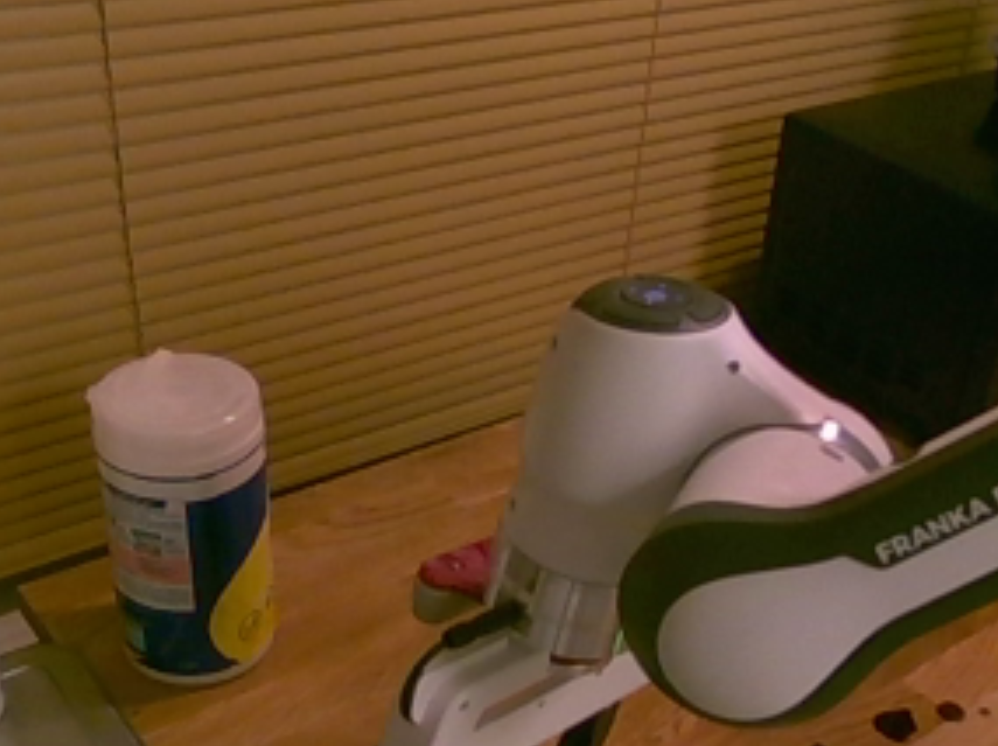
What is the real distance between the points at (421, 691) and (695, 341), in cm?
20.5
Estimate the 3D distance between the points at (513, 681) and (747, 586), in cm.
17.9
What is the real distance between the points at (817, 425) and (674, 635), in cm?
13.1
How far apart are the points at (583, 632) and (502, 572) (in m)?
0.049
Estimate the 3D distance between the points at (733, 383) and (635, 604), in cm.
11.3
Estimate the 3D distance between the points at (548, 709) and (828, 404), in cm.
21.5
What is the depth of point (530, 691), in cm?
69.6
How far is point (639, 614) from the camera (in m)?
0.561
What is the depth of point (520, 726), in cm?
70.2
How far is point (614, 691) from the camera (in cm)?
76.0
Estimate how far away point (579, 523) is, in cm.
64.0
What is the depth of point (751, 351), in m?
0.616
